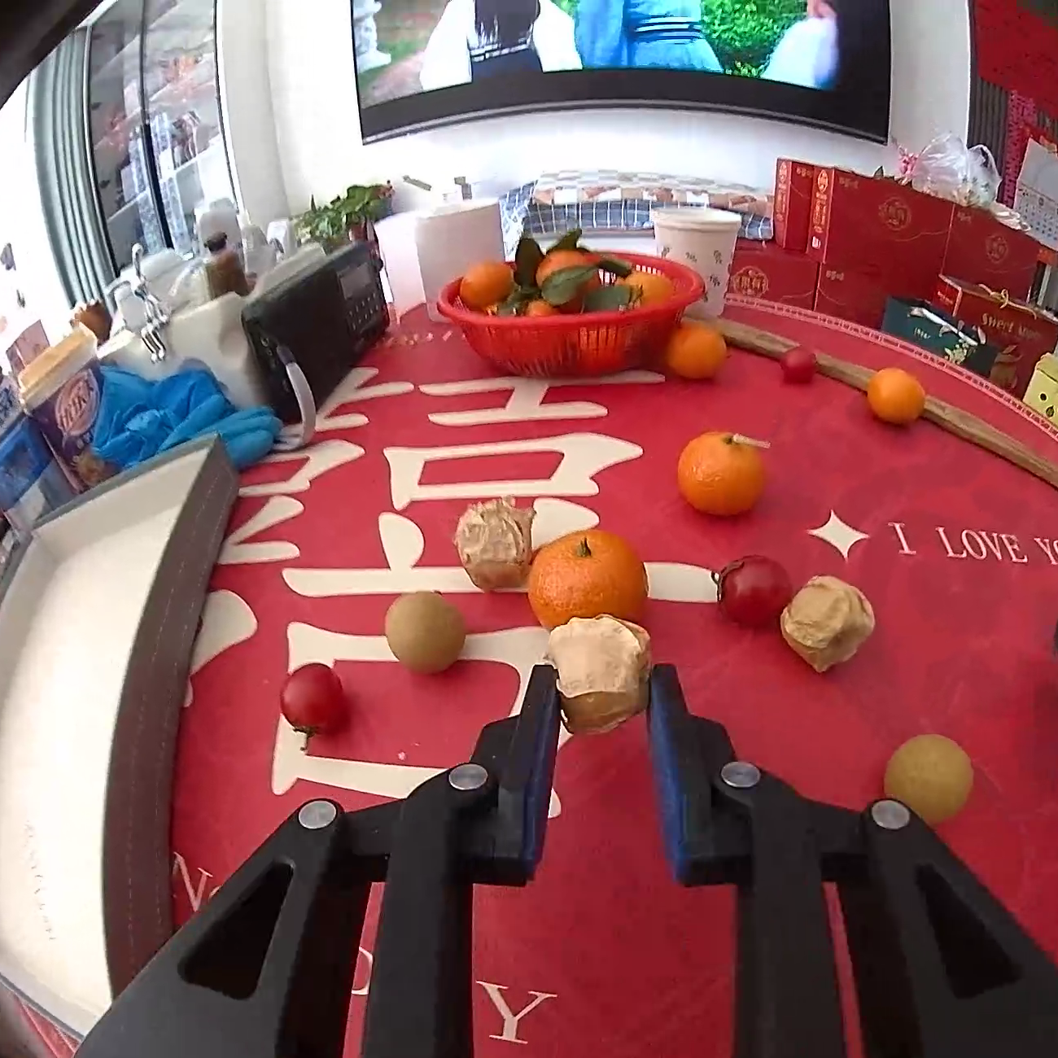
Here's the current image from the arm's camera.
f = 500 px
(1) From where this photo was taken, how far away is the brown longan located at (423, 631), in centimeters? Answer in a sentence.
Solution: The brown longan located at (423, 631) has a depth from the camera of 14.2 cm.
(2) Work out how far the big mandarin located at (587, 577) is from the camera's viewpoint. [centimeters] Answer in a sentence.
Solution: From the lens, the big mandarin located at (587, 577) is about 14.4 cm away.
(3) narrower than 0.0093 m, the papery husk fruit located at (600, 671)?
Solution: no
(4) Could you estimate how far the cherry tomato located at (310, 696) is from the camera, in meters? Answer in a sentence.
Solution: Seen from the camera, the cherry tomato located at (310, 696) lies at a depth of 0.129 m.
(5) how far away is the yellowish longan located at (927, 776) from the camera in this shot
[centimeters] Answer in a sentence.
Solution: The yellowish longan located at (927, 776) appears at a camera distance of 10.3 cm.
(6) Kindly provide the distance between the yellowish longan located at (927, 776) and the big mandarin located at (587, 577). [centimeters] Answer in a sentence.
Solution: The Euclidean distance from the yellowish longan located at (927, 776) to the big mandarin located at (587, 577) measures 11.3 cm.
